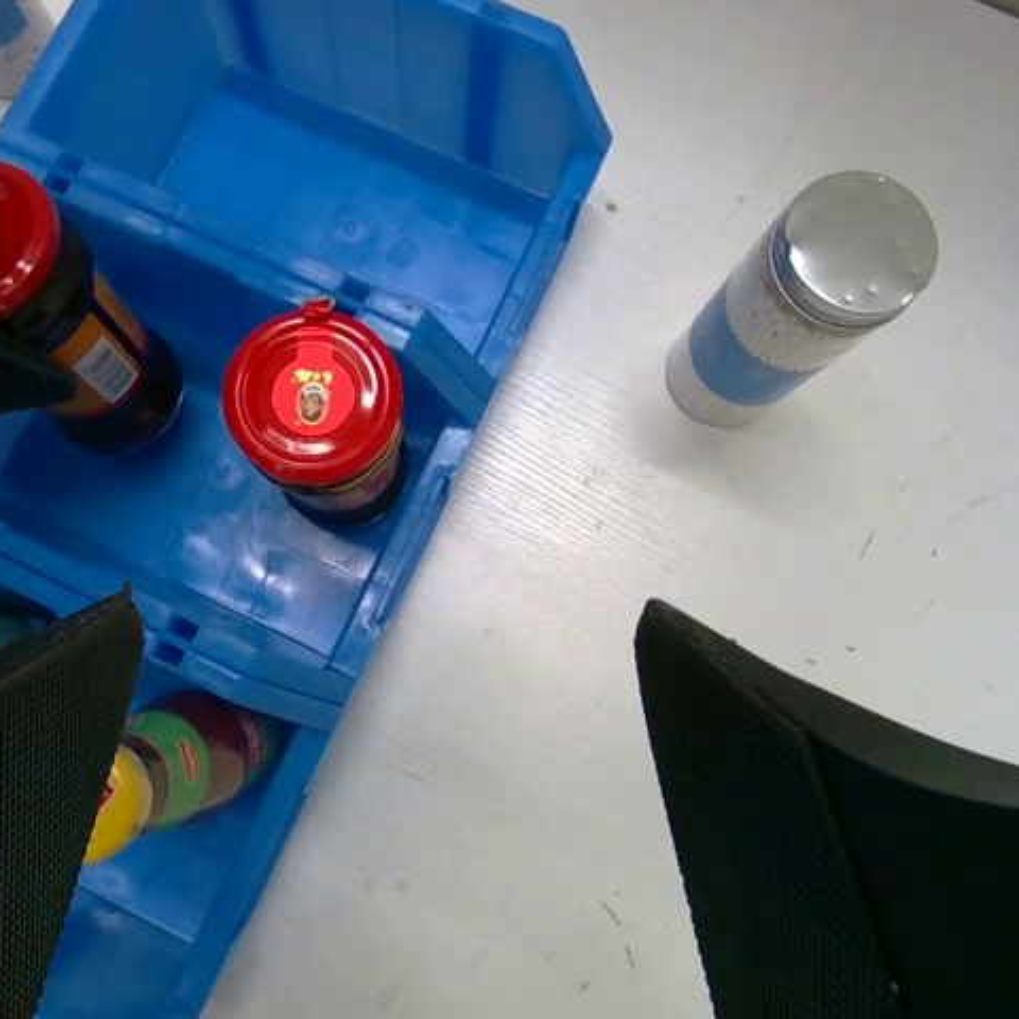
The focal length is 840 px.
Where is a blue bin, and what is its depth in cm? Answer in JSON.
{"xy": [253, 158], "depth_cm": 46.6}
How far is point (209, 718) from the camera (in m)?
0.309
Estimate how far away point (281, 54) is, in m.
0.444
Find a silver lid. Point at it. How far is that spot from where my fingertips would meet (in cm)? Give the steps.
Where the fingertips would meet: at (385, 614), depth ~ 14.9 cm
Silver lid: at (856, 245), depth ~ 30.1 cm
Ahead = object depth - fingertip depth = 30.1 - 14.9 = 15.2 cm
Right of the fingertips ~ 16.6 cm
Down from the fingertips ~ -11.8 cm
Straight-line distance = sqrt(ahead**2 + right**2 + down**2) = sqrt(15.2**2 + 16.6**2 + (-11.8)**2) = 25.4 cm
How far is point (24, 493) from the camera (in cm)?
43.6
